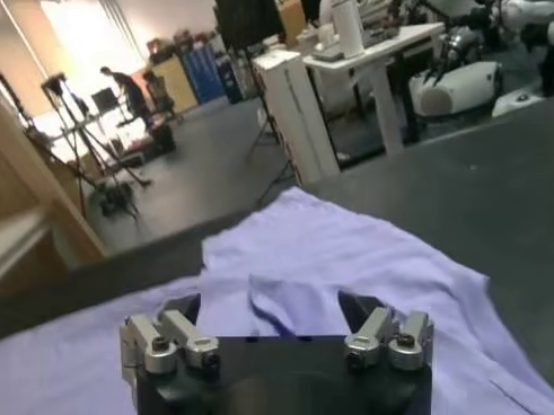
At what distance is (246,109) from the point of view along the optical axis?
212.08 inches

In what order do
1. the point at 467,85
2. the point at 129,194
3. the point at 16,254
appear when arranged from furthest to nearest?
the point at 129,194
the point at 467,85
the point at 16,254

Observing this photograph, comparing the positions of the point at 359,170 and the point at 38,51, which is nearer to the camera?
the point at 359,170

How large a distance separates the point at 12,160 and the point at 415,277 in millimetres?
1344

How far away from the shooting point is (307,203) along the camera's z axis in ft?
1.52

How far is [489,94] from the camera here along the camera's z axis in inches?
94.73

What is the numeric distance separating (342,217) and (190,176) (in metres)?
3.41

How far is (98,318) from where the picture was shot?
0.39 metres

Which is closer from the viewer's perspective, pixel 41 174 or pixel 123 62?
pixel 41 174

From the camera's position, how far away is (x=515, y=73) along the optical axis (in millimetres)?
2613

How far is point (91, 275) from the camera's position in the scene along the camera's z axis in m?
0.51

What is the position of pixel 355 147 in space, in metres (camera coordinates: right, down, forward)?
(0.575, -0.442, 2.777)

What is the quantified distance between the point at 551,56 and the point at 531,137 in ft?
5.39

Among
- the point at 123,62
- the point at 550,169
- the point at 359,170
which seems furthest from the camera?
the point at 123,62

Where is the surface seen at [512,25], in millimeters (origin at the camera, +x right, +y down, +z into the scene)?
(748, -579, 1231)

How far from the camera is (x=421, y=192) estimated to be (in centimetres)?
40.1

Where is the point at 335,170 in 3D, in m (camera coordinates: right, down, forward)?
(0.190, -0.120, 1.237)

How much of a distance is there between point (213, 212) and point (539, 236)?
8.243ft

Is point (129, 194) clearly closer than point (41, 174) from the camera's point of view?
No

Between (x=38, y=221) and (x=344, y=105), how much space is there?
2.98 meters

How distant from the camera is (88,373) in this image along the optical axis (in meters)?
0.33

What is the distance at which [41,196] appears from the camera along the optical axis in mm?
1163

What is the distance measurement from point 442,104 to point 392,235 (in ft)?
7.97
